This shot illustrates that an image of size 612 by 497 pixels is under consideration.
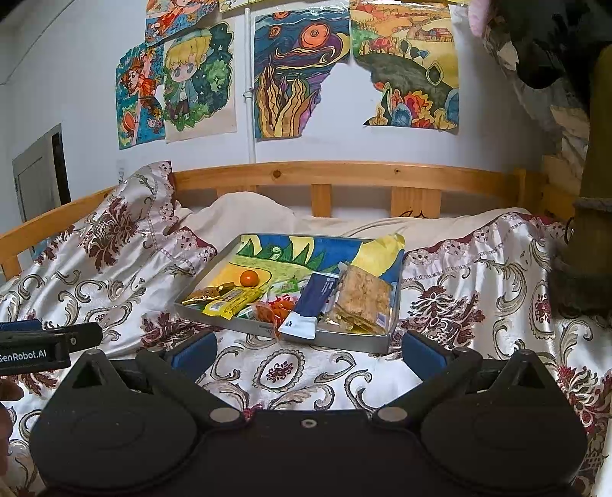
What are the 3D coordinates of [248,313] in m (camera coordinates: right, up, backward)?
(-0.092, -0.075, -0.424)

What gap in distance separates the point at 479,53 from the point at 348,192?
0.515 meters

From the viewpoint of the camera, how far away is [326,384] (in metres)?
0.293

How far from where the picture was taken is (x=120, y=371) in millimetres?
72

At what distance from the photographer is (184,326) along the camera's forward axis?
42.3 centimetres

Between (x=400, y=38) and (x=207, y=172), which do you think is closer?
(x=400, y=38)

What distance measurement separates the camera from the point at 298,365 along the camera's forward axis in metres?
0.345

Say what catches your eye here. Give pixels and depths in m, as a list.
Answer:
- cracker pack (363, 302): 0.378 m
- floral satin bedspread (459, 306): 0.368 m
- yellow bar (229, 302): 0.428 m
- red-orange packet (273, 309): 0.380 m
- small orange fruit (249, 277): 0.516 m
- wooden bed rail (344, 172): 0.628 m

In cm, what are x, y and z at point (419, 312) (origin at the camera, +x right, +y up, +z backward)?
(16.1, -7.2, -39.5)

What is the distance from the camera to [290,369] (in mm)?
344

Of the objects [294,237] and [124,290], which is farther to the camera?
[294,237]

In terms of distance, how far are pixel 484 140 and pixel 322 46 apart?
464 millimetres

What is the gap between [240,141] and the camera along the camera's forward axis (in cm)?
71.7

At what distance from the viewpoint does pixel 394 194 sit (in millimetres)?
621

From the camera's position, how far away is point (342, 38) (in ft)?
1.774

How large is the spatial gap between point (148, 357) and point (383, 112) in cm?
69.9

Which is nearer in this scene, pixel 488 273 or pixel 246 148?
pixel 488 273

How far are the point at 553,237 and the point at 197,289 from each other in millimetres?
629
